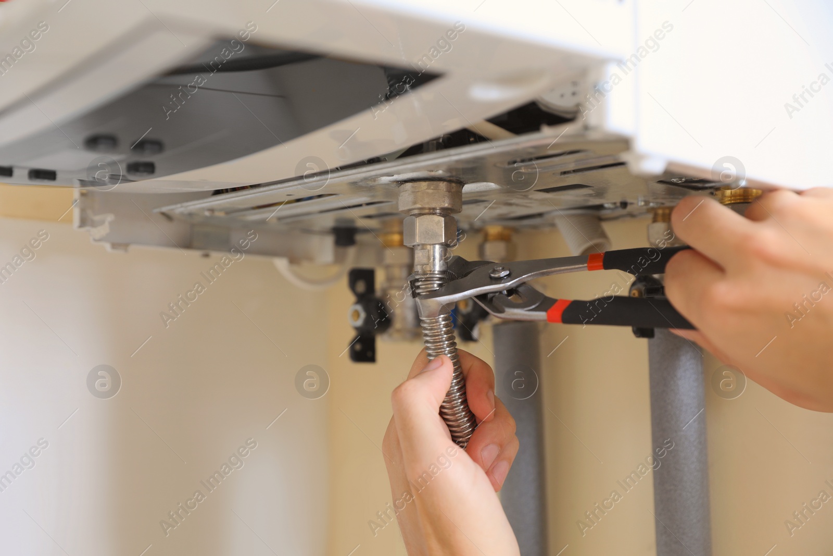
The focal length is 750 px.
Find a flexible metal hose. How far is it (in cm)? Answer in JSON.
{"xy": [447, 347], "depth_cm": 38.3}
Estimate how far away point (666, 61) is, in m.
0.280
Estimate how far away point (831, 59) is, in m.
0.374
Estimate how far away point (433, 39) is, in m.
0.250
